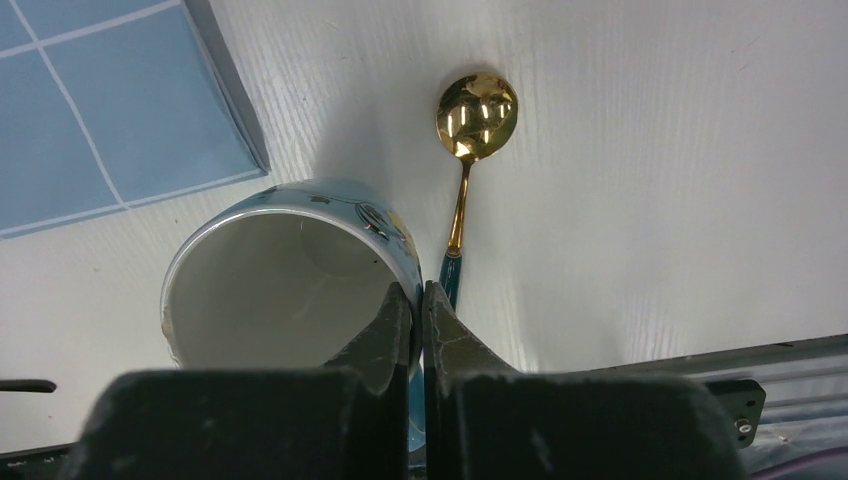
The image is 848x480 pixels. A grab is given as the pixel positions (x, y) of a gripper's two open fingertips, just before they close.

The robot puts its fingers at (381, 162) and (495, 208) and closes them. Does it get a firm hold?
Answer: No

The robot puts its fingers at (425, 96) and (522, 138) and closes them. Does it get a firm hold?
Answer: Yes

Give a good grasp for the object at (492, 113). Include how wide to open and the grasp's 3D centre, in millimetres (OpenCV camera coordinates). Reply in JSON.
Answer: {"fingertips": [[419, 142], [538, 90]], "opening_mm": 63, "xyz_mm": [28, -62, 215]}

